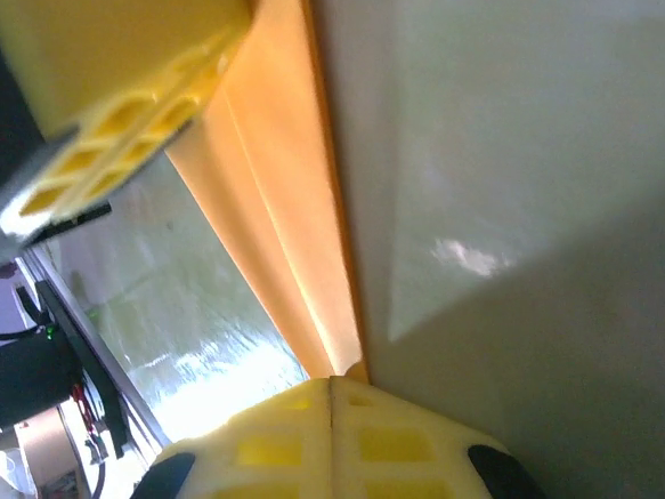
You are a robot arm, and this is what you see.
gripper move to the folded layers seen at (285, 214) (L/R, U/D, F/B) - left by 1 cm / up by 4 cm / forward by 1 cm
